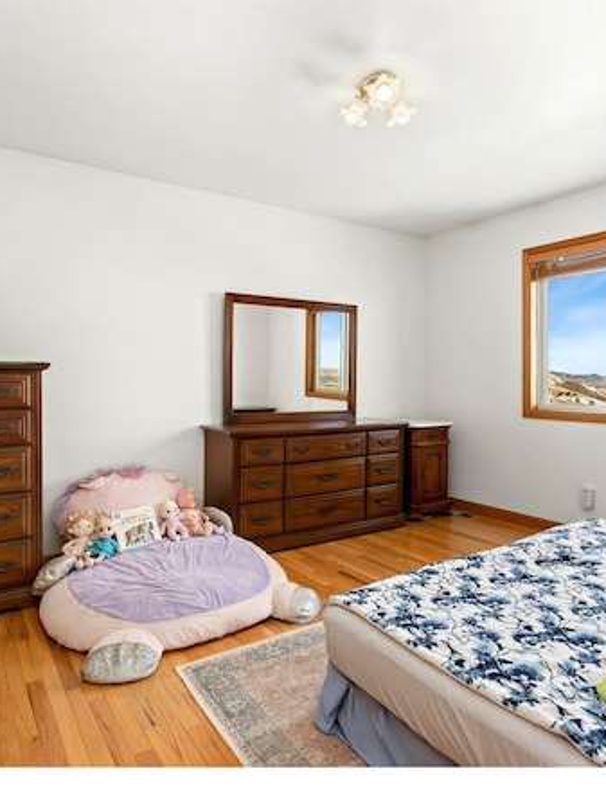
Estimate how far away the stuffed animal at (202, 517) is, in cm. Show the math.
Opposite edges: (181, 489), (220, 534)
Physical size ≈ 37.2 cm
Size in the image = √((220 - 181)² + (534 - 489)²) = 60 px
Focal length ≈ 510 px
Depth = focal length × physical size / size in the image = 510 × 37.2 / 60 = 316.2 cm
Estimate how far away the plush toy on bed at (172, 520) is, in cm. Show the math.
Opposite edges: (164, 500), (178, 540)
Physical size ≈ 25.7 cm
Size in the image = √((178 - 164)² + (540 - 500)²) = 42 px
Depth = focal length × physical size / size in the image = 510 × 25.7 / 42 = 312.1 cm
